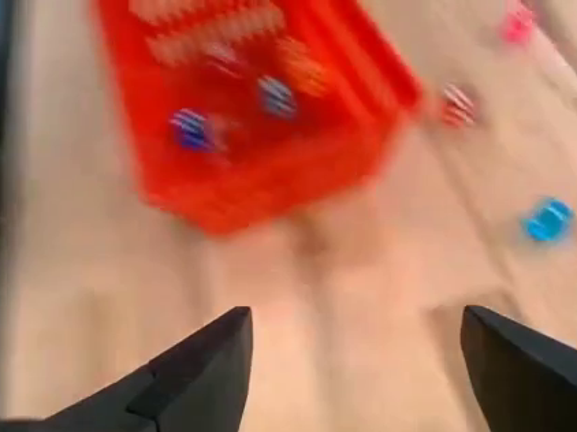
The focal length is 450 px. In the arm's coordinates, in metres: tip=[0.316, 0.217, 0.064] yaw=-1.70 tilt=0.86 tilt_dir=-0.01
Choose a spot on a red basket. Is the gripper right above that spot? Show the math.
Red basket: pixel (293, 159)
Where the gripper would land: (375, 384)
Offset right in the picture ≈ -0.024 m
Offset up in the picture ≈ 0.070 m
Picture right, in the arm's axes = (cos(yaw), sin(yaw)) = (cos(-1.70), sin(-1.70)) = (-0.129, -0.992)
Picture up, in the arm's axes = (-sin(yaw), cos(yaw)) = (0.992, -0.129)
Move = offset right × picture right + offset up × picture up = -0.024 × (-0.129, -0.992) + 0.070 × (0.992, -0.129) = (0.073, 0.015) m
Goal = tip + move = (0.316, 0.217) + (0.073, 0.015) = (0.389, 0.232) m
Length of the move = √(0.073² + 0.015²) = 0.075 m
Lined up (within 0.02 m)? 0.075 ≥ 0.02, so no
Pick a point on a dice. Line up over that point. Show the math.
Dice: pixel (275, 93)
Where the gripper would land: (375, 384)
Offset right in the picture ≈ -0.045 m
Offset up in the picture ≈ 0.151 m
Picture right, in the arm's axes = (cos(yaw), sin(yaw)) = (cos(-1.70), sin(-1.70)) = (-0.129, -0.992)
Picture up, in the arm's axes = (-sin(yaw), cos(yaw)) = (0.992, -0.129)
Move = offset right × picture right + offset up × picture up = -0.045 × (-0.129, -0.992) + 0.151 × (0.992, -0.129) = (0.156, 0.025) m
Goal = tip + move = (0.316, 0.217) + (0.156, 0.025) = (0.472, 0.242) m
Length of the move = √(0.156² + 0.025²) = 0.158 m
Lined up already (within 0.02 m)? 0.158 ≥ 0.02, so no
